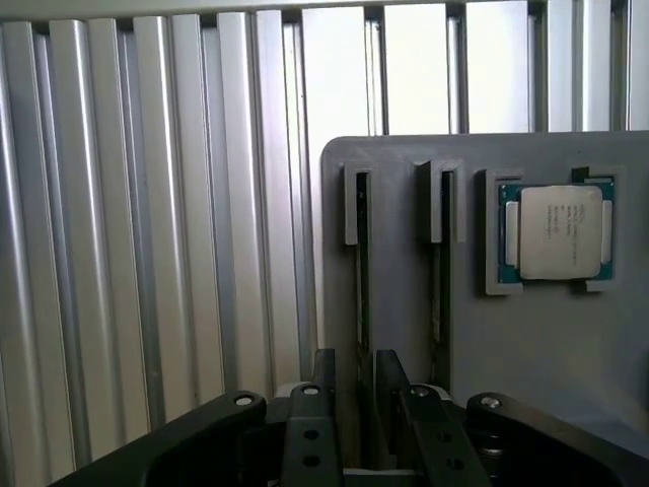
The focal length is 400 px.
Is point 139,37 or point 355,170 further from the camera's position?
point 139,37

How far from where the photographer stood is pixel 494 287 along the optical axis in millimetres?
183

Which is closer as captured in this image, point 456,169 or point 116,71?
point 456,169

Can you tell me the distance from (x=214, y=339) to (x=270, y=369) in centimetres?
3.2

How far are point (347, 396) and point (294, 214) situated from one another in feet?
0.309

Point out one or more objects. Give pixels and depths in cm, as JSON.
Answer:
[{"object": "ram", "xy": [361, 289], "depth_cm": 19.1}, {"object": "processor chip", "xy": [562, 231], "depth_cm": 17.8}, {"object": "grey holder", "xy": [548, 344], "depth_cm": 19.6}, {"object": "ribbed counter", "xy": [152, 254], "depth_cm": 20.1}]

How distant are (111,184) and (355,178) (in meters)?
0.123

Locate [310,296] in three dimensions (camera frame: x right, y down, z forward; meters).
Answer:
(-0.006, 0.024, 0.201)

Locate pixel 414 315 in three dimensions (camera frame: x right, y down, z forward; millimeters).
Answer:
(44, 32, 194)

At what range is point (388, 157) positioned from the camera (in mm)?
189

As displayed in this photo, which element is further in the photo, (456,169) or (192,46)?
(192,46)

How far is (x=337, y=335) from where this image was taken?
0.198 m

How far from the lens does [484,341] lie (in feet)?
0.641

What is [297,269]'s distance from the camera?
201 mm

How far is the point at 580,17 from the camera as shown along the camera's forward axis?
7.65 inches

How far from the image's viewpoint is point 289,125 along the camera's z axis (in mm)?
197

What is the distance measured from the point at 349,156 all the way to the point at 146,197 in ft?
0.339

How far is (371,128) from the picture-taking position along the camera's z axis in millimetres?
197
